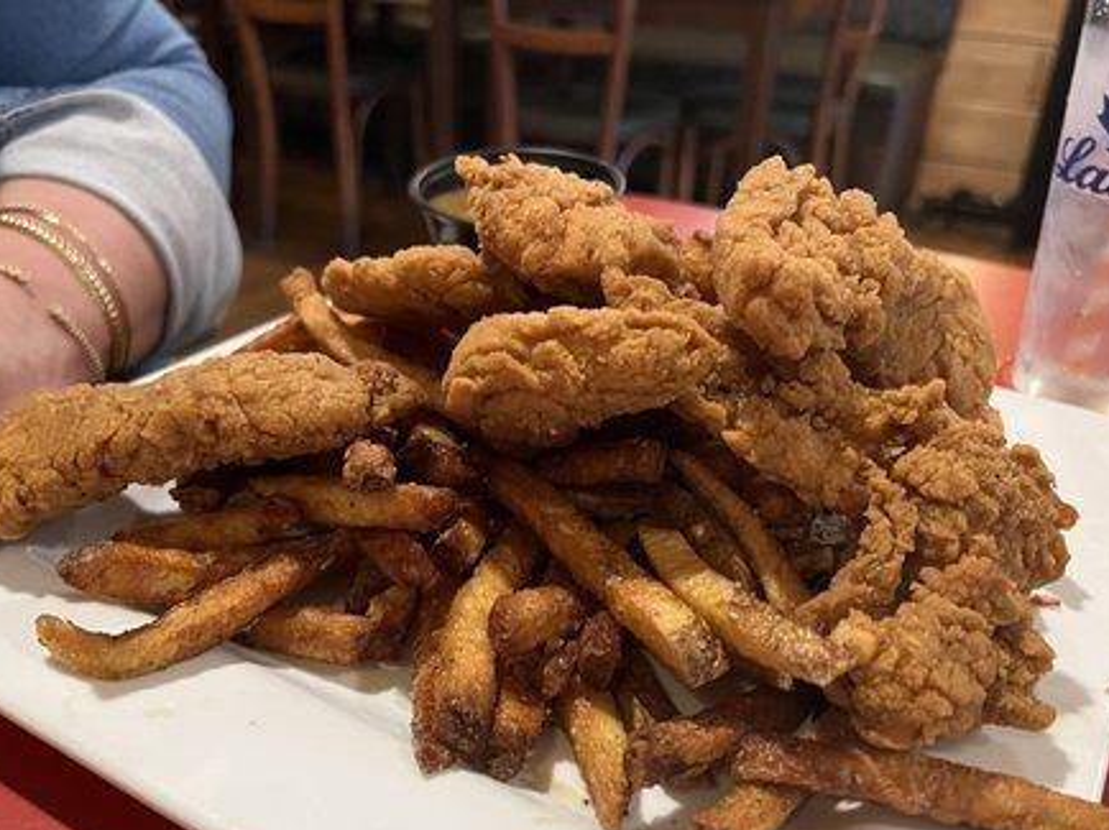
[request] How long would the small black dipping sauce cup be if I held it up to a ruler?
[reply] 2 inches
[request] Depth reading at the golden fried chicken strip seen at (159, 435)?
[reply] 14 inches
